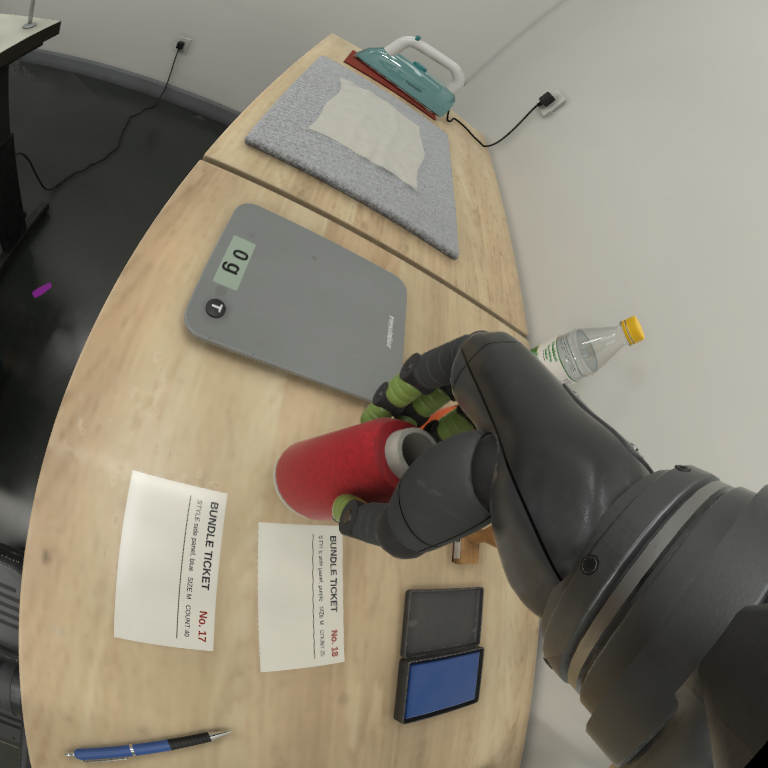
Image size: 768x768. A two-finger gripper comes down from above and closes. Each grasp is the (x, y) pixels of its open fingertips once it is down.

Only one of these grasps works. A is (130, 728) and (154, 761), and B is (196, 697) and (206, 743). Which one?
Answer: A

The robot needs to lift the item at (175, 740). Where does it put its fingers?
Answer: [[139, 730], [154, 759]]

